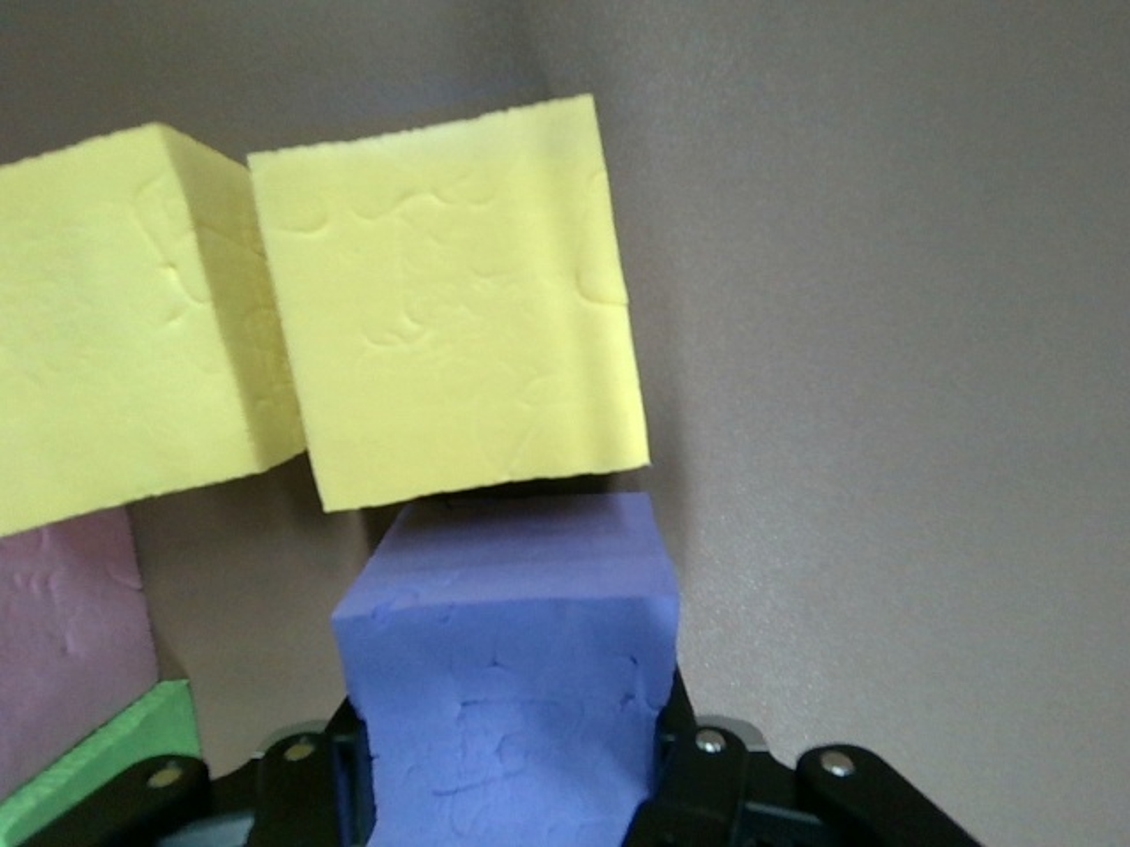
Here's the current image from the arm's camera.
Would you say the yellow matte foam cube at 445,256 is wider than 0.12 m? no
